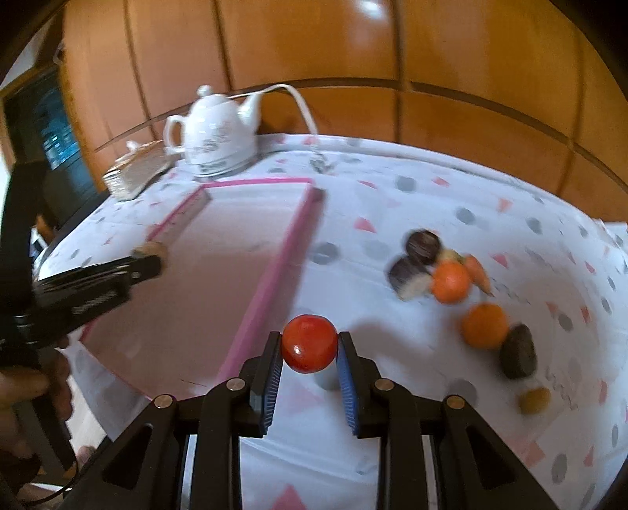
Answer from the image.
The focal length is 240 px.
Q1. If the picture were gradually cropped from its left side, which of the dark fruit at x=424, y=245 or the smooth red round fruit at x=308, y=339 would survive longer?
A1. the dark fruit

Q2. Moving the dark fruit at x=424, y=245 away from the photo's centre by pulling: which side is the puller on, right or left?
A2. right

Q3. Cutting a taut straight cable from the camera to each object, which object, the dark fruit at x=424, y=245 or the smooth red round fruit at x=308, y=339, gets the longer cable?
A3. the dark fruit

